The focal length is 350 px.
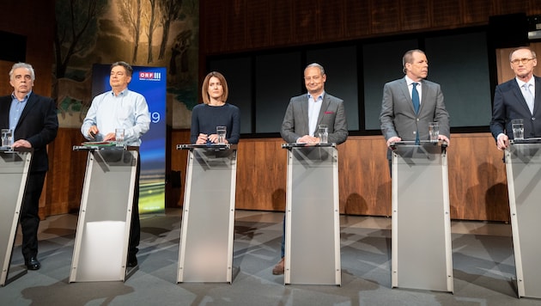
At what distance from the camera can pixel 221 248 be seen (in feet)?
8.72

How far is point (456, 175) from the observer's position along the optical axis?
5.59 metres

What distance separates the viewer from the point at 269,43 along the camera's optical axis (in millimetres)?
6844

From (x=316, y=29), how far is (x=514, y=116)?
14.1 feet

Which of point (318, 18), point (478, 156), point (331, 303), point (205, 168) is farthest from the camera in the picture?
point (318, 18)

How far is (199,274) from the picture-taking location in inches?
104

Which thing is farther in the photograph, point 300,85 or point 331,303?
point 300,85

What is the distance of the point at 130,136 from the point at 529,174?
3065 millimetres

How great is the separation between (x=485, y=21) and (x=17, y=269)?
22.8 ft

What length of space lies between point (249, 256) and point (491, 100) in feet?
15.3

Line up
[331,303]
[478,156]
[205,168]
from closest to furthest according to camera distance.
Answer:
[331,303] → [205,168] → [478,156]

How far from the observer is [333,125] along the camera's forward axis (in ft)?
9.90

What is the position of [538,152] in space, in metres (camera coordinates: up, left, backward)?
(0.00, -1.89, -2.43)

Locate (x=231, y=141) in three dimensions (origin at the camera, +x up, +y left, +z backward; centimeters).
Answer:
(10, 34, -301)

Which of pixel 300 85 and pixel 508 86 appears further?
pixel 300 85

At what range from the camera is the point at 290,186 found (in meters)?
2.66

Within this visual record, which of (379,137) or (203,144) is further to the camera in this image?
(379,137)

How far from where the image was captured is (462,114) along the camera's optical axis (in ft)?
18.6

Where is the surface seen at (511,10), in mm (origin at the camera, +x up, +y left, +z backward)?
(2227, -3774, -5414)

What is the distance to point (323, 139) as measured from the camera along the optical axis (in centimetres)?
261

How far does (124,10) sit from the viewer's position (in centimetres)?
730

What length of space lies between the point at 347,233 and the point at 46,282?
340 cm

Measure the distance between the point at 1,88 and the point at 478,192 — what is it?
7632 mm
